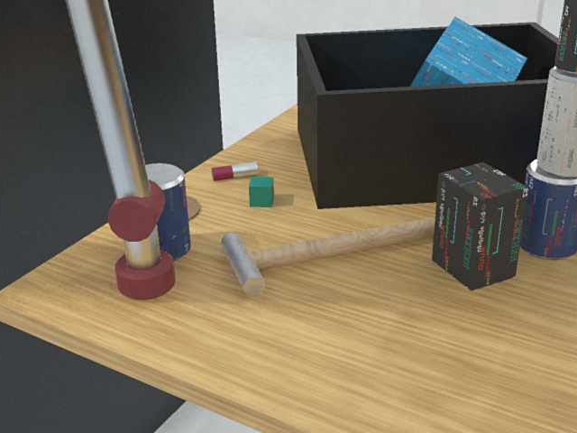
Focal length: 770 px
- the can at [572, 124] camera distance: 885 millimeters.
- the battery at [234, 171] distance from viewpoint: 1182 millimeters.
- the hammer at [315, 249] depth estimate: 966 millimeters.
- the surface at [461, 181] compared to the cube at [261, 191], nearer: The surface at [461, 181].
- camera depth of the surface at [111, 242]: 1030 millimeters.
